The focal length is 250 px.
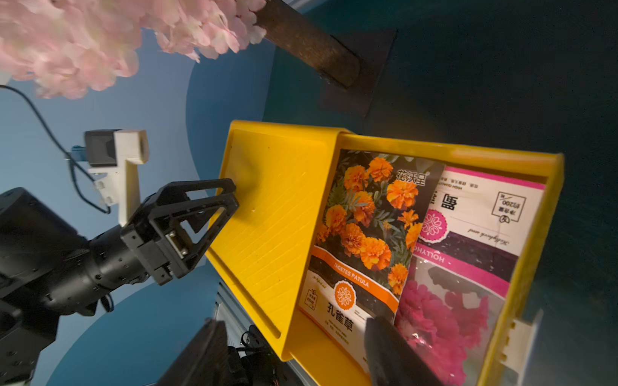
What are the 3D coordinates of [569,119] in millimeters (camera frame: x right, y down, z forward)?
(263, -69, 281)

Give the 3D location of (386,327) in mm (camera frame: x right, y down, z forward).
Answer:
(27, 45, 93)

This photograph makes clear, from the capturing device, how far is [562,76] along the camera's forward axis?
28.9 centimetres

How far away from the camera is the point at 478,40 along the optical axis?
35.1 centimetres

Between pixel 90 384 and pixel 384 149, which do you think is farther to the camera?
pixel 90 384

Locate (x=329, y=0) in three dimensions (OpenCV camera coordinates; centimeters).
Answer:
(4.4, -40.8, 58.5)

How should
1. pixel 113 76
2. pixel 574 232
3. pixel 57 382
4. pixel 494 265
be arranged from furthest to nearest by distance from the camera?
pixel 57 382 > pixel 574 232 > pixel 113 76 > pixel 494 265

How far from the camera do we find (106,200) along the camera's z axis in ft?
0.793

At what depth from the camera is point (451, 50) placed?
0.375m

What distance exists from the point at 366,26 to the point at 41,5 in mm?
476

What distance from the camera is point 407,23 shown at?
43.1 centimetres

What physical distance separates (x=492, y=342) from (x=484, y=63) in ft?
1.062

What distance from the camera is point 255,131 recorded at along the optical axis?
0.292m

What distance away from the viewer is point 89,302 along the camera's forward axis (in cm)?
25.7

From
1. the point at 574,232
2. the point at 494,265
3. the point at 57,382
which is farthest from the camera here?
the point at 57,382

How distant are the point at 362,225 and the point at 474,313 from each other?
9.8 cm

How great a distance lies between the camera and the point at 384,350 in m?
0.088

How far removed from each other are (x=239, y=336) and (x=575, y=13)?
0.801 metres

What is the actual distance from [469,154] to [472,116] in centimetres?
21.2

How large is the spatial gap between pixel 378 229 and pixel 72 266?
0.991 feet

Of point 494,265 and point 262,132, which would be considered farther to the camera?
point 262,132

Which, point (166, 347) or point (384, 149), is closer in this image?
point (384, 149)

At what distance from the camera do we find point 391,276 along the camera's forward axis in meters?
0.212
